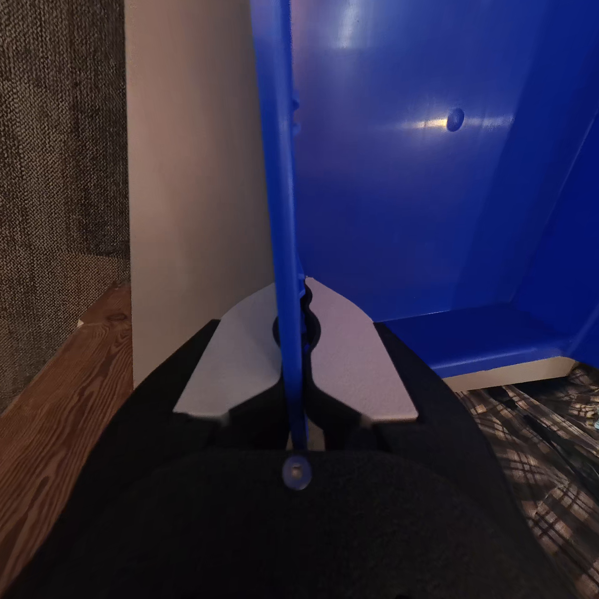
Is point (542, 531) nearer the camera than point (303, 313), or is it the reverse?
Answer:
Point (303, 313)
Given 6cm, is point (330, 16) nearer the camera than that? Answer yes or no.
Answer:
No
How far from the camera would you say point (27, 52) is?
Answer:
Roughly 59.5cm
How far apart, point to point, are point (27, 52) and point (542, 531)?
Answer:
Roughly 136.7cm
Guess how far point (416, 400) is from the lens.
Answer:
Roughly 6.8cm
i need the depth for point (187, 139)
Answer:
Roughly 16.8cm
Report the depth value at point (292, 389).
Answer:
Roughly 7.5cm
